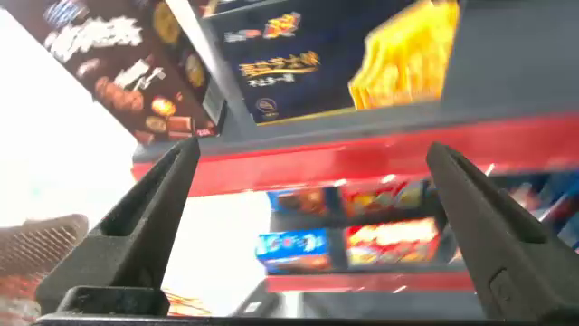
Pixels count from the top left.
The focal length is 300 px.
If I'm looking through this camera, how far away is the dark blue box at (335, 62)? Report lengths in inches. 8.0 in
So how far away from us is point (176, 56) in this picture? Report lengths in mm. 206 mm
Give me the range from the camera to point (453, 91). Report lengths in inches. 8.9 in
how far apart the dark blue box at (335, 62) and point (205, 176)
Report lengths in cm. 14.4 cm
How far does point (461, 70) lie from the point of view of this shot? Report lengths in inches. 9.4 in
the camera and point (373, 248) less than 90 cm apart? yep
